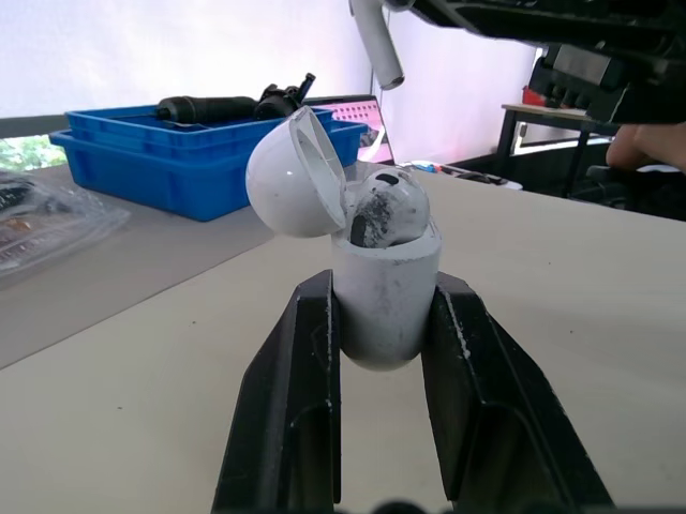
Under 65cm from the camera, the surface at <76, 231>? yep
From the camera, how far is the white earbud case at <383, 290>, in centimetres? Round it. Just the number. 7
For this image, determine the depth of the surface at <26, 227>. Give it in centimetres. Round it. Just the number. 31
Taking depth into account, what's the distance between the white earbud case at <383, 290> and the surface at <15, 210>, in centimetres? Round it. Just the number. 35
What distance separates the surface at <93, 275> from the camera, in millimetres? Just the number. 300
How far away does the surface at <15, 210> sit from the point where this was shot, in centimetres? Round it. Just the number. 31
